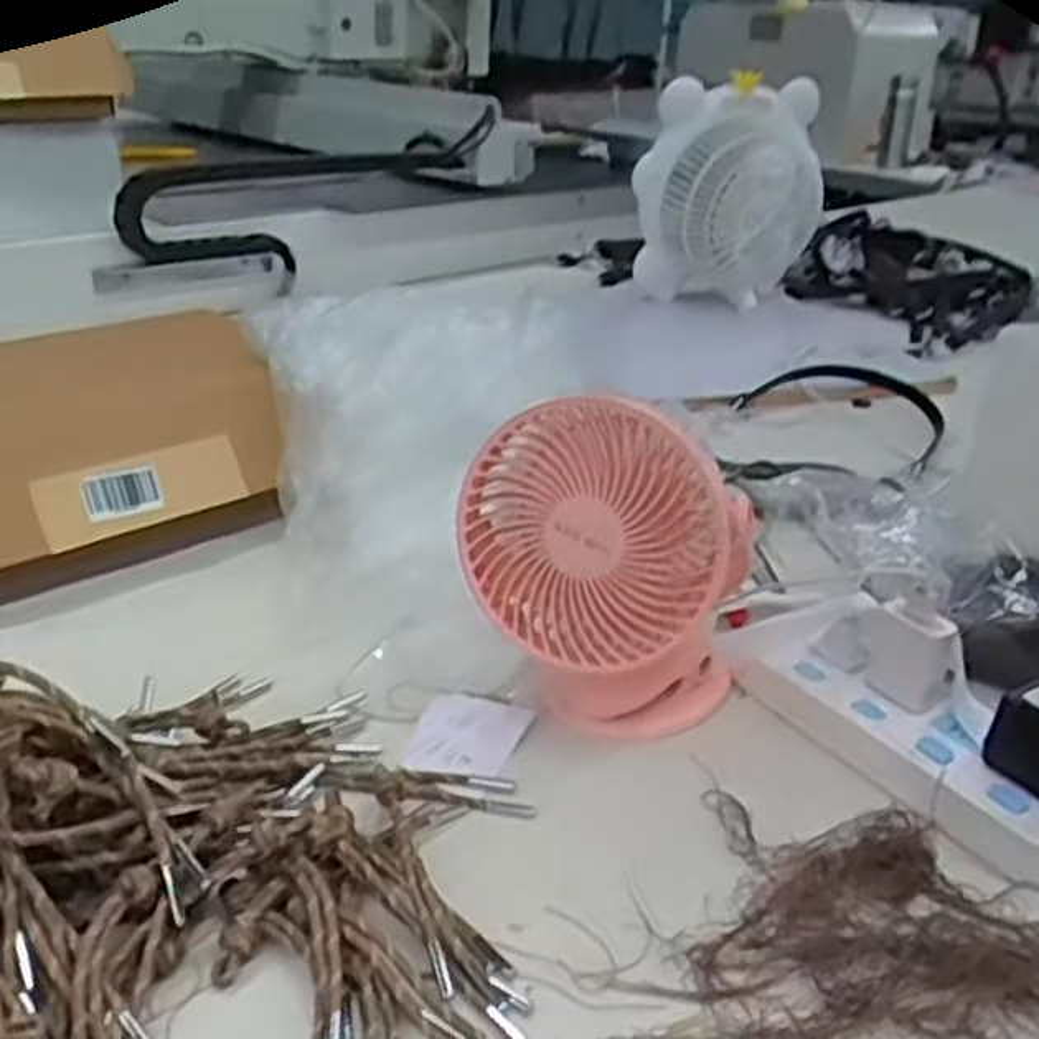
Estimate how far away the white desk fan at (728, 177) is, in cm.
129.4
